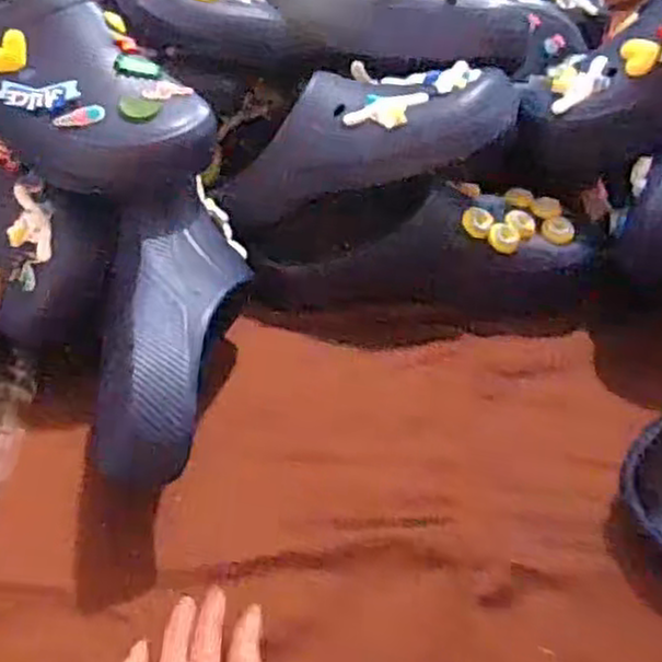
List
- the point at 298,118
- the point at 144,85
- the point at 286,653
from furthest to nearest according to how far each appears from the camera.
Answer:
the point at 298,118 → the point at 144,85 → the point at 286,653

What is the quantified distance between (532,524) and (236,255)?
262 millimetres

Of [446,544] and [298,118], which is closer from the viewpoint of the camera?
[446,544]

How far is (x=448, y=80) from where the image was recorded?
0.60 metres

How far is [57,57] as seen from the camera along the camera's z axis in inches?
20.96

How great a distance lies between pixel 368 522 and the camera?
0.54 meters

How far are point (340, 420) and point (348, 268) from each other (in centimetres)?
11.5

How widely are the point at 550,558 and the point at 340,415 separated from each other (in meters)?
0.16

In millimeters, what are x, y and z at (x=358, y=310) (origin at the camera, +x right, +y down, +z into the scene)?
(20, -18, 629)

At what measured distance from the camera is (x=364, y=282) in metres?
0.62

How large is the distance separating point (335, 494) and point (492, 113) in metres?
0.30

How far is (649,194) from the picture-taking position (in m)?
0.59

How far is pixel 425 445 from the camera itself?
22.68 inches

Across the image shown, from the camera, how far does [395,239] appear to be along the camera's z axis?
2.015ft

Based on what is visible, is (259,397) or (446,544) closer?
(446,544)

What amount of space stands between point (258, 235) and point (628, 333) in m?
0.28

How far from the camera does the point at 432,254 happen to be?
24.31 inches

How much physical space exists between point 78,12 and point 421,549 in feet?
1.45

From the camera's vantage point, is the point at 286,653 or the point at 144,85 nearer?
the point at 286,653

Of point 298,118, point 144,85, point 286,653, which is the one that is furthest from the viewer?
point 298,118

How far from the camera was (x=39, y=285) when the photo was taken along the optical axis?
554 millimetres

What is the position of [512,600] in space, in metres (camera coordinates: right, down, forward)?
(0.103, 0.153, 0.514)

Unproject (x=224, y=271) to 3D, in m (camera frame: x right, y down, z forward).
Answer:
(-0.075, -0.042, 0.552)
